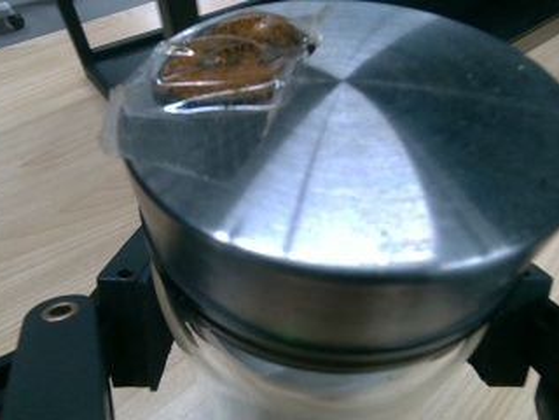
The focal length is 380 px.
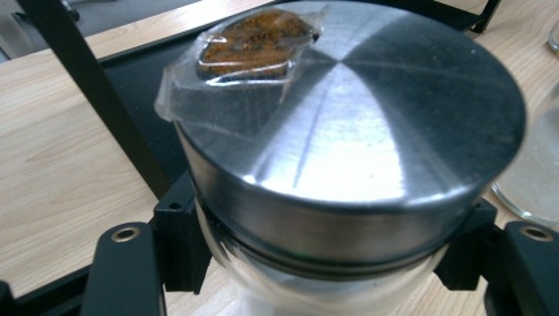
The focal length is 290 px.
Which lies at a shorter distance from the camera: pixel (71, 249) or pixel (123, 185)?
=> pixel (71, 249)
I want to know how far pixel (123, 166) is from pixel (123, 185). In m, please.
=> 0.016 m
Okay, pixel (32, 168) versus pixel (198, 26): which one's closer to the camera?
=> pixel (32, 168)
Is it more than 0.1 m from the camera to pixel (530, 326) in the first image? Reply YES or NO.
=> NO
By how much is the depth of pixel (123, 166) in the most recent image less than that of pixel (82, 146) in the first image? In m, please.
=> 0.046 m
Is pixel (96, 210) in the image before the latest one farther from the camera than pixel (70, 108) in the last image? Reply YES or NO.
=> NO
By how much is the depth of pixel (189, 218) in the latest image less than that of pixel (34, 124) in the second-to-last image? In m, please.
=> 0.180 m
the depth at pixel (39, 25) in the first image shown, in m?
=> 1.722 m
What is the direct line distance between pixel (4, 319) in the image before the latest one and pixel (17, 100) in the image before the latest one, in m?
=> 0.186 m
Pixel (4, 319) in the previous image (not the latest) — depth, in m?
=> 0.163 m
